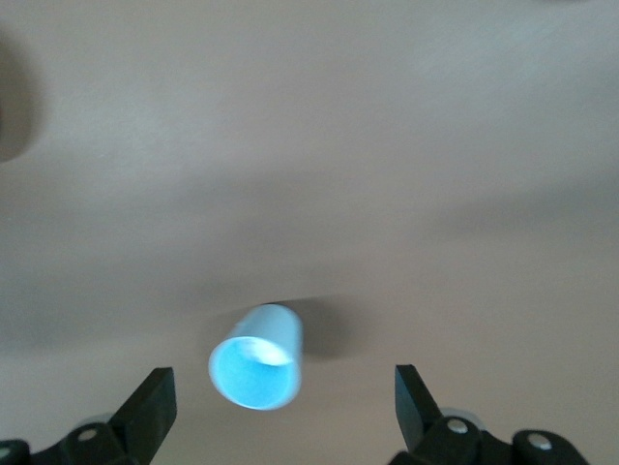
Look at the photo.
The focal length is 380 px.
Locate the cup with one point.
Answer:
(257, 371)
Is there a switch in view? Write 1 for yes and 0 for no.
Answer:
0
